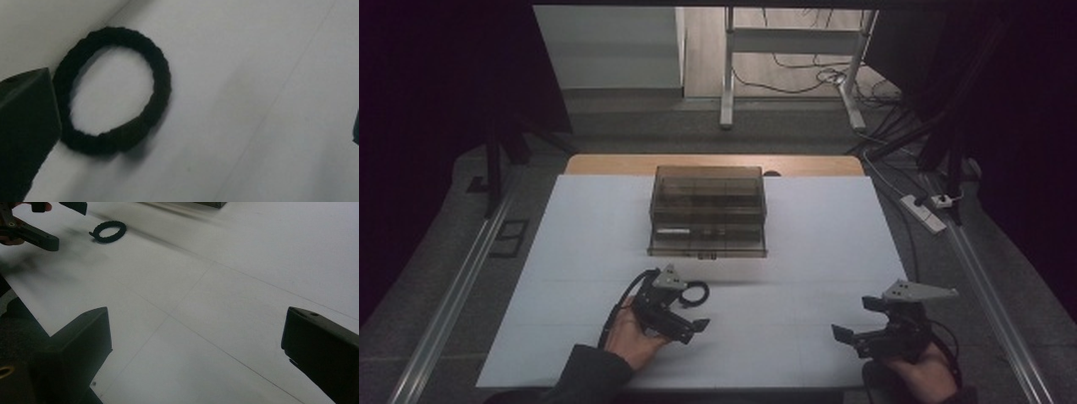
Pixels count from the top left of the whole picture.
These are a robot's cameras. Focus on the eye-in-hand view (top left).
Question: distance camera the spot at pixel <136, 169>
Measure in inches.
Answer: About 4.9 inches from the camera.

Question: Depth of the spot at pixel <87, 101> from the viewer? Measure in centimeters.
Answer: Close to 13.5 centimeters.

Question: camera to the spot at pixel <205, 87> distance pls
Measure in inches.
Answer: Roughly 5.6 inches.

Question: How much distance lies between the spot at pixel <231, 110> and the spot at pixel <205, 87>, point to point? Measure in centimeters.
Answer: It's about 1.7 centimeters.

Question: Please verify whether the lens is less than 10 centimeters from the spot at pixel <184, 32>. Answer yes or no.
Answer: No.

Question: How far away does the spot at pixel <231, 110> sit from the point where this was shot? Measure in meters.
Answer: Its depth is about 0.140 meters.

